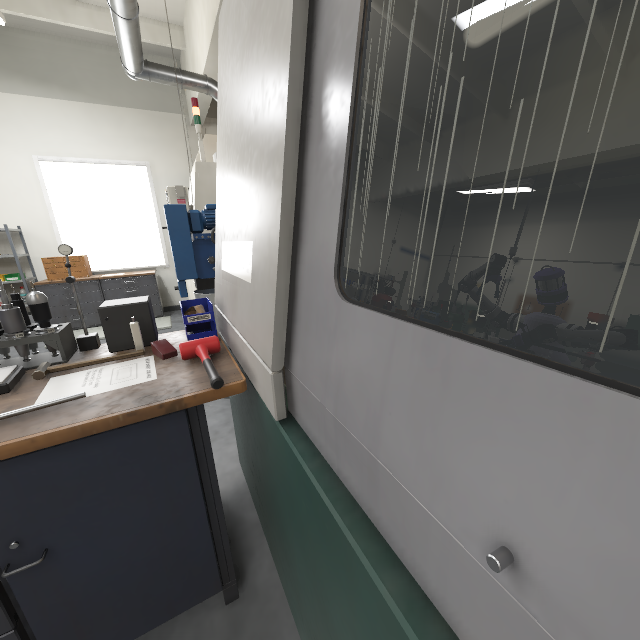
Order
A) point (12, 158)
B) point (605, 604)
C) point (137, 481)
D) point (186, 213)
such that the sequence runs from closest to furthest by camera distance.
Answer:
point (605, 604), point (137, 481), point (186, 213), point (12, 158)

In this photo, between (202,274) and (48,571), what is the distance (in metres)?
1.72

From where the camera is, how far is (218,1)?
2.42 meters

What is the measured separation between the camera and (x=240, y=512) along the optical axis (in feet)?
4.59

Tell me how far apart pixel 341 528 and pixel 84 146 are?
6.18 m

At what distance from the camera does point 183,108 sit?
4859 millimetres

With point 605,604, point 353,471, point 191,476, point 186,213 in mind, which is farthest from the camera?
point 186,213

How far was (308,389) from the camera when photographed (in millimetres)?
579

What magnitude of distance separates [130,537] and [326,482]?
68.8cm

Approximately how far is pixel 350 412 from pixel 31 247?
610.9 centimetres

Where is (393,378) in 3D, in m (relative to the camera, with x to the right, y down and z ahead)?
(0.091, 0.072, 0.360)

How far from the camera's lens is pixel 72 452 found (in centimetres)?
69.7

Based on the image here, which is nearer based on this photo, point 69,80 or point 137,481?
point 137,481

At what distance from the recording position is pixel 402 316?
0.35 m

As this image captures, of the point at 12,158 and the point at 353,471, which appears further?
the point at 12,158

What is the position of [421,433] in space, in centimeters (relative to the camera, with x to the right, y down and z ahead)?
(11.2, 12.6, 32.2)

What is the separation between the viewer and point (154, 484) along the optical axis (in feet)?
2.65

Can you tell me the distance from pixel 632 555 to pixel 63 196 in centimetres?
627.0

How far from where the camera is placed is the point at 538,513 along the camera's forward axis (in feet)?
0.73

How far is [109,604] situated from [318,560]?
28.41 inches

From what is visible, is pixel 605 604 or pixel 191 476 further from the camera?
pixel 191 476

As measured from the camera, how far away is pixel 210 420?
2124 mm

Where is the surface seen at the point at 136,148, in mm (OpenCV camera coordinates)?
(-2994, -2798, 4747)
